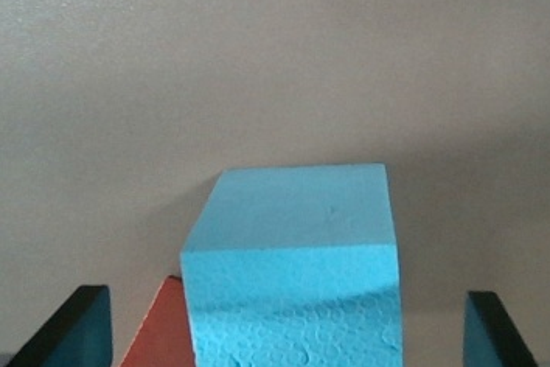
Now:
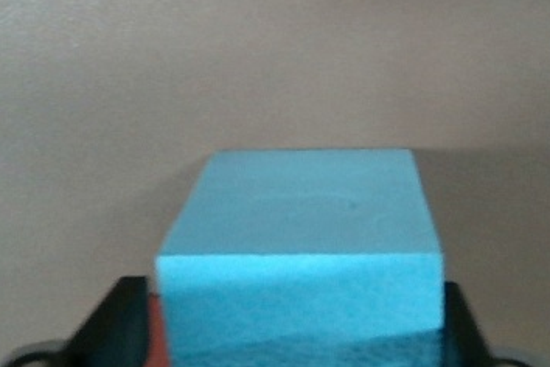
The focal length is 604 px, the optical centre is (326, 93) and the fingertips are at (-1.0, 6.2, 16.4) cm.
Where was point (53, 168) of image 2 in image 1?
[61, 179]
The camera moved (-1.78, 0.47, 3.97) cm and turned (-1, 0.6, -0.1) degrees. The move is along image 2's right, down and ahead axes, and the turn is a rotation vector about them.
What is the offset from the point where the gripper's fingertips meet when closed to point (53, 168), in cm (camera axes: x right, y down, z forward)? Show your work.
In image 1: (61, 179)
Lens distortion: small
With the camera's turn undone = (61, 179) rotated by (1, -0.6, 0.1) degrees = (54, 168)
Parallax in x = 54 − 53 = 1 px, too small to triangulate
Depth ≈ 18.6 cm
Right of the camera = (x − centre x) × depth ÷ focal length = (53 − 326) × 18.6 ÷ 604 = -8.4 cm
Down from the camera = (y − centre y) × depth ÷ focal length = (168 − 93) × 18.6 ÷ 604 = 2.3 cm
From the fingertips = (right, down, depth) − fingertips = (-8.4, 2.3, 18.6) − (-1.0, 6.2, 16.4) = (-7.4, -3.9, 2.2) cm
Would closing now pinch that exact spot? no
